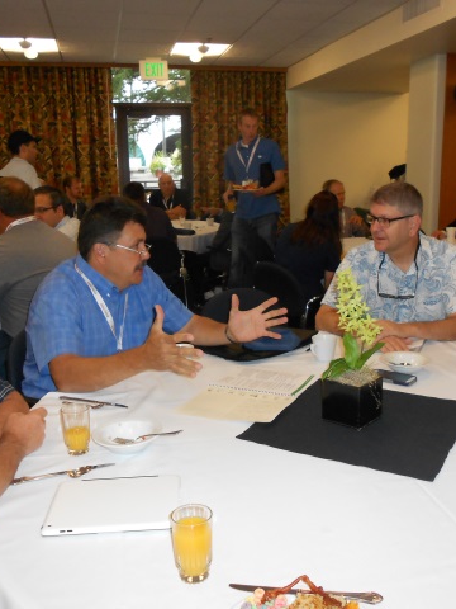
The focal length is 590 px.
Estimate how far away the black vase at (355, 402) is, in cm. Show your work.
Opposite edges: (321, 402), (382, 402)
Real size across the view ≈ 15.9 cm
Size in pixels = 382 - 321 = 61 px
Distance = focal length × real size / size in pixels = 590 × 15.9 / 61 = 153.8 cm
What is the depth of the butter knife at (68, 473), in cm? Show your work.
Opposite edges: (11, 482), (113, 465)
Real size across the view ≈ 23.4 cm
Size in pixels = √((113 - 11)² + (482 - 465)²) = 103 px
Distance = focal length × real size / size in pixels = 590 × 23.4 / 103 = 134.0 cm
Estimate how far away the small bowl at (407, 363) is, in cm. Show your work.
Opposite edges: (382, 359), (426, 360)
Real size across the view ≈ 14.6 cm
Size in pixels = √((426 - 382)² + (360 - 359)²) = 44 px
Distance = focal length × real size / size in pixels = 590 × 14.6 / 44 = 195.8 cm
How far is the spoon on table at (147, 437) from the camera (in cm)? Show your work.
Opposite edges: (111, 441), (182, 432)
Real size across the view ≈ 17.4 cm
Size in pixels = √((182 - 111)² + (441 - 432)²) = 72 px
Distance = focal length × real size / size in pixels = 590 × 17.4 / 72 = 142.6 cm
